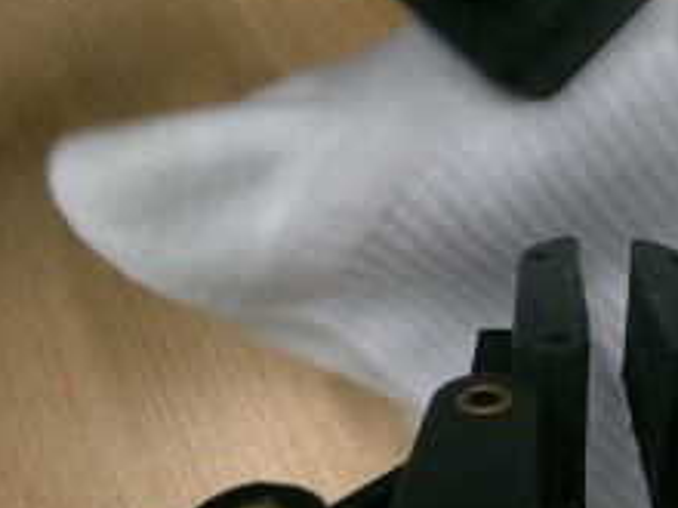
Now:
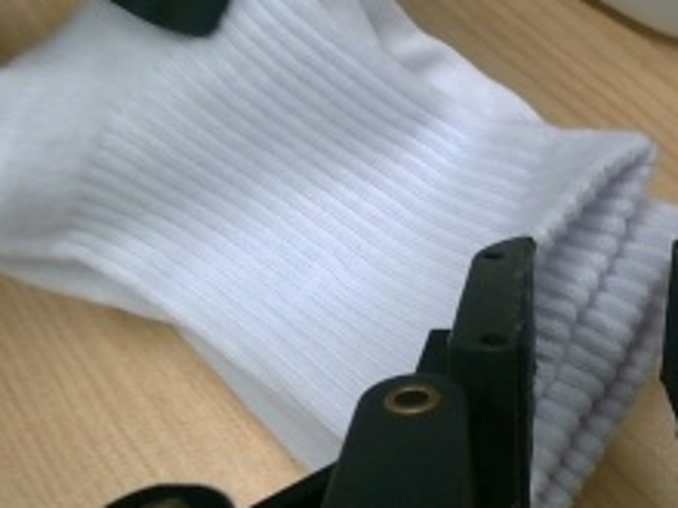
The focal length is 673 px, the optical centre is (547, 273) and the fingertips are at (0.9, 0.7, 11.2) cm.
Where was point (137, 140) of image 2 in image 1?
[431, 218]
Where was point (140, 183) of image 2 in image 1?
[422, 266]
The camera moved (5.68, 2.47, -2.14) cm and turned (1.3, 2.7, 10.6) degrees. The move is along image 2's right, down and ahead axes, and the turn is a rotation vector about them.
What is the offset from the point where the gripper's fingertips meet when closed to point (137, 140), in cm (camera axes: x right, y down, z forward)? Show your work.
Match in image 1: (431, 218)
Lens distortion: small
With the camera's turn undone = (431, 218) rotated by (-1.3, -2.7, -10.6) degrees = (392, 258)
Parallax in x = 392 - 137 = 255 px
Pixels from centre = 392 - 547 = -155 px
Depth = (focal length · move right - pixels from centre · move ahead) / parallax = (673 · 5.68 - (-155) · (-2.14)) / 255 = (3822.64 - 331.7) / 255 = 3490.94 / 255 = 13.7 cm
Right of the camera = (x - centre x) · depth / focal length = (137 - 547) · 13.7 / 673 = -8.3 cm
Down from the camera = (y - centre y) · depth / focal length = (140 - 273) · 13.7 / 673 = -2.7 cm
From the fingertips = (right, down, depth) - fingertips = (-8.3, -2.7, 13.7) - (0.9, 0.7, 11.2) = (-9.2, -3.4, 2.5) cm
Would closing now pinch that exact spot? no
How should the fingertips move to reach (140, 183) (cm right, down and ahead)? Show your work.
Match in image 1: (422, 266)
Lens distortion: small
With the camera's turn undone = (422, 266) rotated by (-1.3, -2.7, -10.6) degrees = (391, 307)
Parallax in x = 391 - 140 = 251 px
Pixels from centre = 391 - 547 = -156 px
Depth = (focal length · move right - pixels from centre · move ahead) / parallax = (673 · 5.68 - (-156) · (-2.14)) / 251 = (3822.64 - 333.84) / 251 = 3488.8 / 251 = 13.9 cm
Right of the camera = (x - centre x) · depth / focal length = (140 - 547) · 13.9 / 673 = -8.4 cm
Down from the camera = (y - centre y) · depth / focal length = (183 - 273) · 13.9 / 673 = -1.9 cm
From the fingertips = (right, down, depth) - fingertips = (-8.4, -1.9, 13.9) - (0.9, 0.7, 11.2) = (-9.3, -2.6, 2.7) cm
Would closing now pinch that exact spot? no
